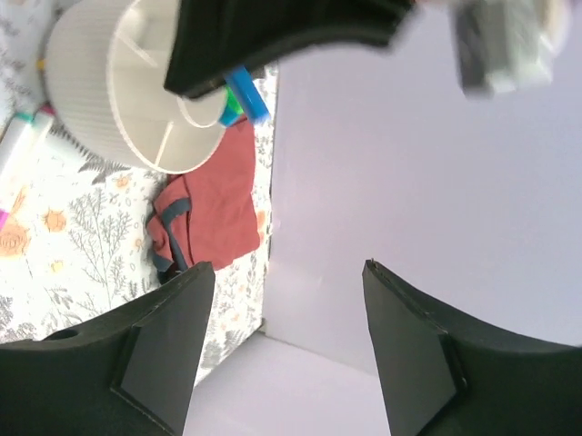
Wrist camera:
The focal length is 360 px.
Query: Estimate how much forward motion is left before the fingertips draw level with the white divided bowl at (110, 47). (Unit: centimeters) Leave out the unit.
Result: 16.7
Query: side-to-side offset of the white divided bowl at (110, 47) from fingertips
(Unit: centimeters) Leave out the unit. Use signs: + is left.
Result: 12.4
